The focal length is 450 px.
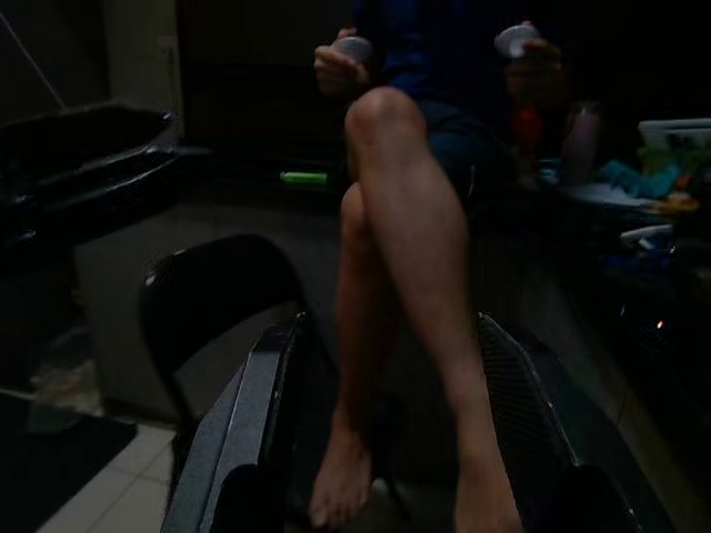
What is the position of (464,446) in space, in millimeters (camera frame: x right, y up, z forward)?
(126, -216, 517)

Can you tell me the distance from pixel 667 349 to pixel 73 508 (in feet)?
4.317

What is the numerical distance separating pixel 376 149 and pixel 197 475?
602 millimetres

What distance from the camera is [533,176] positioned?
43.86 inches

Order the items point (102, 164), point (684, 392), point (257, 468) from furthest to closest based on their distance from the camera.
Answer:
1. point (684, 392)
2. point (102, 164)
3. point (257, 468)

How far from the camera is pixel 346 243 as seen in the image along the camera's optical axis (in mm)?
719

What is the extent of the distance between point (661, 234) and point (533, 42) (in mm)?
375

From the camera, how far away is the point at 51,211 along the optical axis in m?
0.150

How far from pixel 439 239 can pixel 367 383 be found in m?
0.328

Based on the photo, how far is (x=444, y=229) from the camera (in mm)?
606

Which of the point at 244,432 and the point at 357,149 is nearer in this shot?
the point at 244,432

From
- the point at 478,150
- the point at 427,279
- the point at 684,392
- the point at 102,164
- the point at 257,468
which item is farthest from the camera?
the point at 478,150

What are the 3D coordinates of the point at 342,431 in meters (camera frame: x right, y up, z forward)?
(-0.023, -0.310, 0.809)

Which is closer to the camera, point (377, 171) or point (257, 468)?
point (257, 468)

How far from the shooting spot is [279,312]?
116.4 centimetres

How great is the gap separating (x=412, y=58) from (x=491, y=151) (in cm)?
26.3

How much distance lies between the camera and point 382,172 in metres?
0.631

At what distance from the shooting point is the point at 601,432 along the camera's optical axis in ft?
0.242

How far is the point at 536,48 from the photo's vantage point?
76.7 centimetres

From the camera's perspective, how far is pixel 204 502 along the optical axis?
63 millimetres

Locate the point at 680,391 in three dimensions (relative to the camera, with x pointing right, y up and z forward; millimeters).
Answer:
(211, -86, 292)

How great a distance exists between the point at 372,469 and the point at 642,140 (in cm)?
103.7

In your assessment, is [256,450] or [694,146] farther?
[694,146]
